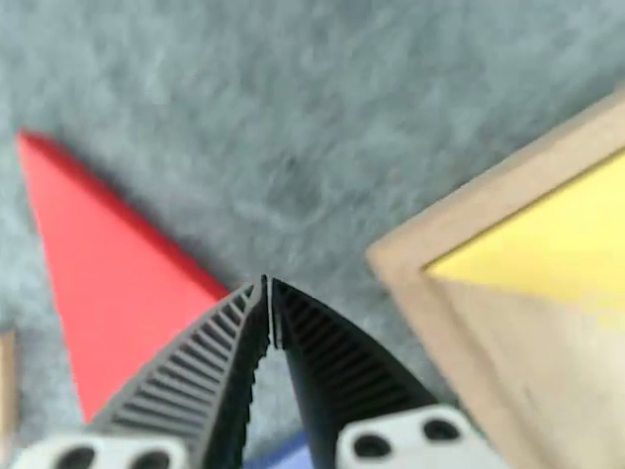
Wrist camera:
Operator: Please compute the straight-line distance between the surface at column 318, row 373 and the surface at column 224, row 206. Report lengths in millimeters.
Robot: About 57 millimetres.
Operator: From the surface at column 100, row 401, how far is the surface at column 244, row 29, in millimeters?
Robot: It comes to 113 millimetres.
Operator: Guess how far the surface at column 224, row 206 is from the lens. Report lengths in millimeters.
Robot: 127 millimetres, roughly.
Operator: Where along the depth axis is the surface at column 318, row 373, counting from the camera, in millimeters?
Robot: Roughly 91 millimetres from the viewpoint.
